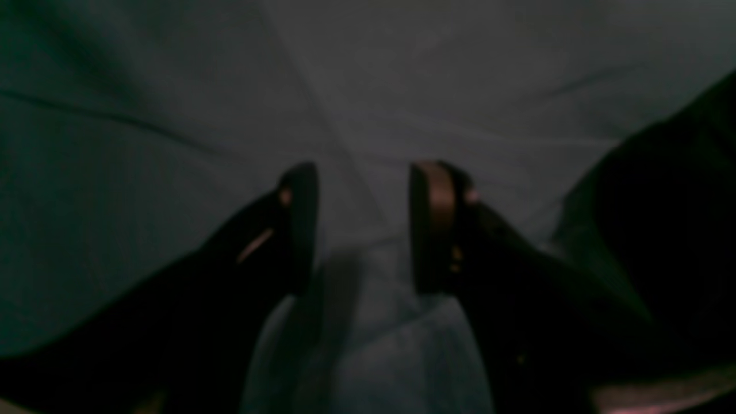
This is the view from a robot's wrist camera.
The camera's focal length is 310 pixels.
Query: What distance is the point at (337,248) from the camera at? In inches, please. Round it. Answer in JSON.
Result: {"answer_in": 6}
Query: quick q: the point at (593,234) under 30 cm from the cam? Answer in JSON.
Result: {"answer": true}
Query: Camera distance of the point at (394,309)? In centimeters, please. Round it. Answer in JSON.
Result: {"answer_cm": 15}
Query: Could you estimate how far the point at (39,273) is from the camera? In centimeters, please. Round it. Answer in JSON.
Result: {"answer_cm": 14}
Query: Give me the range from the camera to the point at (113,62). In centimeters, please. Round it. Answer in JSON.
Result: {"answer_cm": 14}
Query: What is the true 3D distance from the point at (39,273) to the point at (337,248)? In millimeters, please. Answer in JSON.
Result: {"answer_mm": 141}
